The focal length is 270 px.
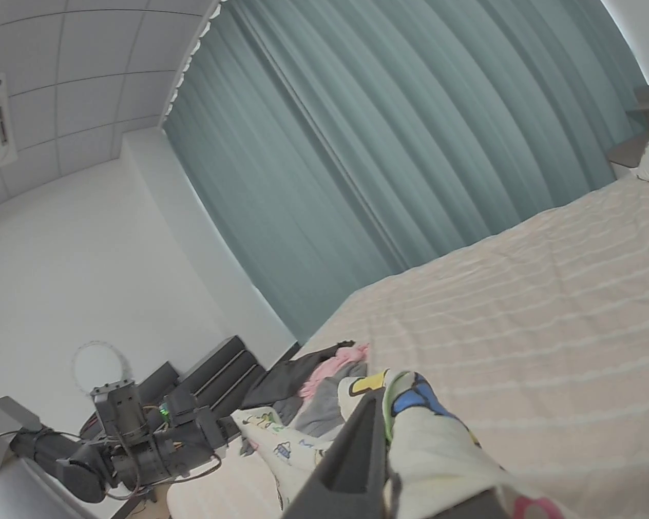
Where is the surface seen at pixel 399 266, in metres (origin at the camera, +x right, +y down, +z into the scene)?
(0.492, 0.046, 1.712)

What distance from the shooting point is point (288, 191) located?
2001 millimetres

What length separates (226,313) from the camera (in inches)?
99.59

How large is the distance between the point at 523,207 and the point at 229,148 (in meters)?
2.239

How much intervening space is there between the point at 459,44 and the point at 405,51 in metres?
0.283

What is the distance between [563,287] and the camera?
449 millimetres

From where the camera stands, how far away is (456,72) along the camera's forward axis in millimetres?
1024

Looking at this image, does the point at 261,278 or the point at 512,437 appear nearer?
the point at 512,437

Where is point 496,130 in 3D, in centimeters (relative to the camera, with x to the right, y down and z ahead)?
(82.0, -64.5, 103.8)

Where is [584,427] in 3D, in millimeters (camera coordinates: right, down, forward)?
(324, 231, 204)

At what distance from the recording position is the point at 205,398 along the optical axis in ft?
6.964

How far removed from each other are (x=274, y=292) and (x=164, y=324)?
1.152 metres

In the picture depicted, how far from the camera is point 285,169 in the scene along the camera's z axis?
1.917 meters

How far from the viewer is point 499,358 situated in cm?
44.0

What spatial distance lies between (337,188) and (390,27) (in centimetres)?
100.9

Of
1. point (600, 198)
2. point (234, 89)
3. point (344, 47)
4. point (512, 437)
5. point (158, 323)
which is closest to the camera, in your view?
point (512, 437)

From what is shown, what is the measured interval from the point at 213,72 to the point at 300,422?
2.500m

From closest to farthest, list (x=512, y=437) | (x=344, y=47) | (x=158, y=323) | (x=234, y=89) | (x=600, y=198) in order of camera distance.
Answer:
(x=512, y=437)
(x=600, y=198)
(x=344, y=47)
(x=234, y=89)
(x=158, y=323)

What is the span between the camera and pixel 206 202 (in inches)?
105.56

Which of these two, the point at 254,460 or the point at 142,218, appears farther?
the point at 142,218

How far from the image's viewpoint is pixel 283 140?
5.939ft

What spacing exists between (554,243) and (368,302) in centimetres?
90.3

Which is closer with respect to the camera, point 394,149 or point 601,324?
point 601,324
